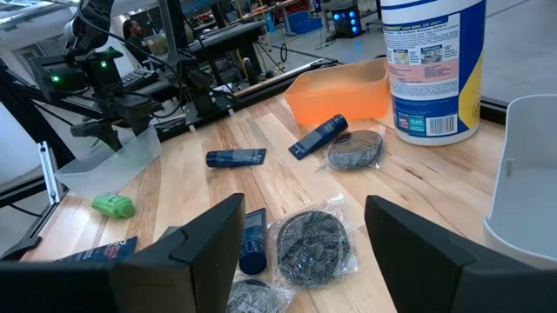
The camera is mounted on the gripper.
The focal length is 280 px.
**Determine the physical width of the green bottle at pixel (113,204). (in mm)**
~35 millimeters

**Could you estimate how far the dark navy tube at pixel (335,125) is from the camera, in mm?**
~464 millimeters

